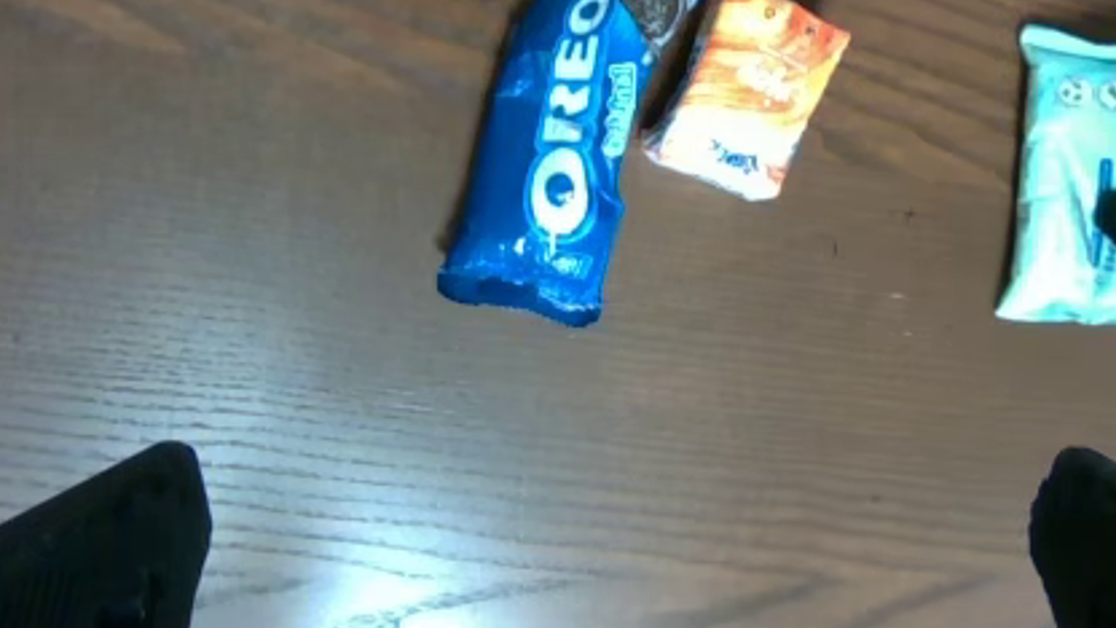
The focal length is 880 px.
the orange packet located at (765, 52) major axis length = 7.1 cm.
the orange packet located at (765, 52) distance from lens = 31.6 cm.
